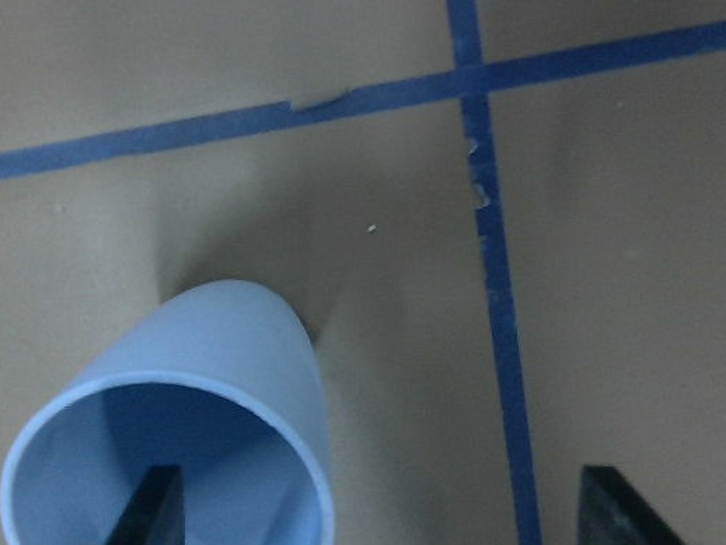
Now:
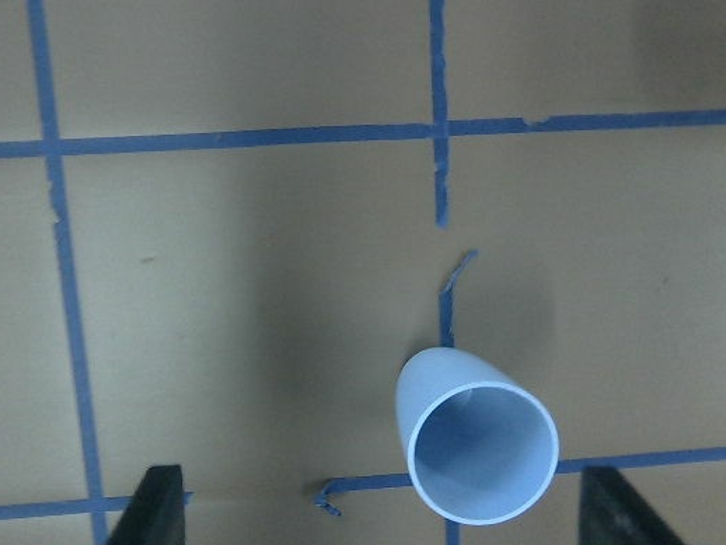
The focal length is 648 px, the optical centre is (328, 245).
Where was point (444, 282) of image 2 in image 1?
out of view
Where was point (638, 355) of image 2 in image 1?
out of view
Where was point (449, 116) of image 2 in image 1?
out of view
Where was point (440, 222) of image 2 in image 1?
out of view
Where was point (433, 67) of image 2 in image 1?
out of view
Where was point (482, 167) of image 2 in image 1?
out of view
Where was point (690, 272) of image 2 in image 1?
out of view
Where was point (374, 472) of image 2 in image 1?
out of view
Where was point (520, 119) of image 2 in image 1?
out of view
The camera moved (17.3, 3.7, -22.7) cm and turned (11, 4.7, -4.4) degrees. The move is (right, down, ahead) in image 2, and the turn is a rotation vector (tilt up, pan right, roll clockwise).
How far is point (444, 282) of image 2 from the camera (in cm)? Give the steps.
Match in image 1: out of view, so can't triangulate
Depth ≈ 45.9 cm
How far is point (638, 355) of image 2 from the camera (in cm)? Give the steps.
Match in image 1: out of view, so can't triangulate
Depth ≈ 47.2 cm
